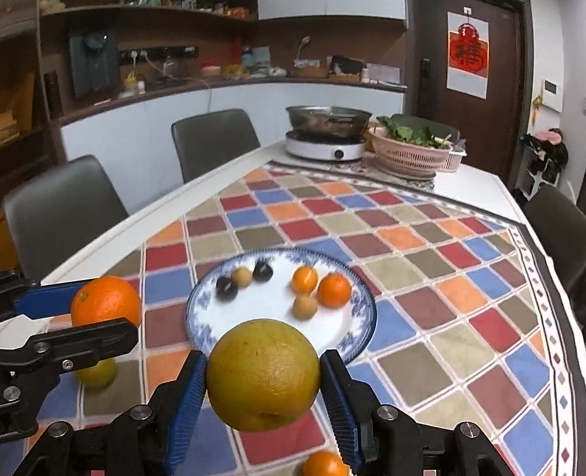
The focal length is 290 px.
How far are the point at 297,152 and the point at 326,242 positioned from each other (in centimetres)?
44.9

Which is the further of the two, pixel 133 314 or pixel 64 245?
pixel 64 245

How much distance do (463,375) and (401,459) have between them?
10.51 inches

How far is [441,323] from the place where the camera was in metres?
0.314

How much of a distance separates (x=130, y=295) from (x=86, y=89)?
1442 mm

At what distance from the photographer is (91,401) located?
0.204 meters

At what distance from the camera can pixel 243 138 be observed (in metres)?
1.054

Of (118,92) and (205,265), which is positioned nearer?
(205,265)

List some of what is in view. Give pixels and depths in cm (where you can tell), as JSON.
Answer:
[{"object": "yellow-green round fruit", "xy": [263, 373], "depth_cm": 9.6}, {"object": "green-yellow fruit", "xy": [96, 372]}, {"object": "chequered tablecloth", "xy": [472, 331], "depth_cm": 30.1}, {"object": "small orange", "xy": [325, 469], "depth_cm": 15.8}]

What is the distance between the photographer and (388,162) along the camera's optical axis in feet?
2.437

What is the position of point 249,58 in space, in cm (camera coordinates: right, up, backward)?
(-31.0, 150.3, -206.9)

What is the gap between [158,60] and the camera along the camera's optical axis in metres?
1.351

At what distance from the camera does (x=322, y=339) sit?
11.48 inches

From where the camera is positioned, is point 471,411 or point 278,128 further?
point 278,128

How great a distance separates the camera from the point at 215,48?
1783 millimetres

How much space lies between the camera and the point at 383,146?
71.7 cm

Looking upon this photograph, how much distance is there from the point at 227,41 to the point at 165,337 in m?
2.323

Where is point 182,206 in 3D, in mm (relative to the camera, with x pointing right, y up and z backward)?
(-227, 70, -575)
